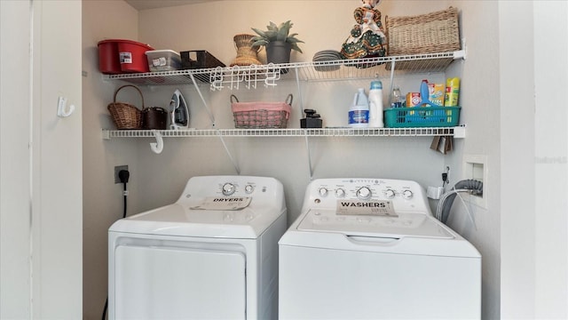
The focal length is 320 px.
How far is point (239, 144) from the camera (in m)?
2.176
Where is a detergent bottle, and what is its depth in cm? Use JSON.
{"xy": [375, 105], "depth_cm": 173.1}
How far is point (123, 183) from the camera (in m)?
2.160
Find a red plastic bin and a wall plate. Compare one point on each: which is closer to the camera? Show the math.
Red plastic bin: pixel (122, 56), depth ≈ 190.1 cm
Wall plate: pixel (477, 174), depth ≈ 147.6 cm
Comparison: 147.6 < 190.1
Closer to the camera: wall plate
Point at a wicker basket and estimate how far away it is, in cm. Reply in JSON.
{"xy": [423, 33], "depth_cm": 166.5}
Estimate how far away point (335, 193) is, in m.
1.819
